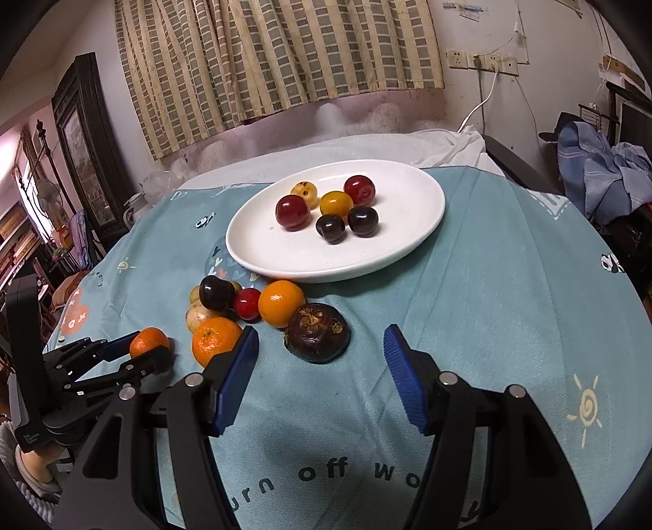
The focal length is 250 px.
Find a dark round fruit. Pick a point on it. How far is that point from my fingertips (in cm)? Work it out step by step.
Where the fingertips would meet: pixel (324, 335), depth ≈ 12.9 cm
Dark round fruit: pixel (331, 227), depth ≈ 25.4 cm
Ahead = object depth - fingertip depth = 25.4 - 12.9 = 12.5 cm
Right of the fingertips ≈ 0.8 cm
Down from the fingertips ≈ -7.6 cm
Total distance = sqrt(ahead^2 + right^2 + down^2) = sqrt(12.5^2 + 0.8^2 + (-7.6)^2) = 14.7 cm
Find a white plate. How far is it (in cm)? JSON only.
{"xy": [408, 203], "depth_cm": 28.6}
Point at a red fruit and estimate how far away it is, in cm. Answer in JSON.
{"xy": [245, 304], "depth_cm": 20.8}
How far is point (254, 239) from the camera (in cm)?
30.1
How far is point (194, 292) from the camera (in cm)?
23.3
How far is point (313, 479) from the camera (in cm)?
10.3
